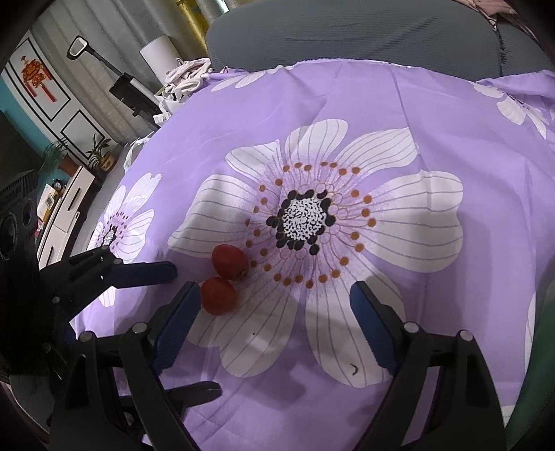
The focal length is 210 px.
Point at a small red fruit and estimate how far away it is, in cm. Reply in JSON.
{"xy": [230, 262], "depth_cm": 15.3}
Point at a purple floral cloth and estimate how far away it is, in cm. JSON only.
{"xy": [413, 182], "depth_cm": 12.6}
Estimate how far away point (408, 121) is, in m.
0.18
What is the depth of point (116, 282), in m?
0.11
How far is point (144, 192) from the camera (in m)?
0.28
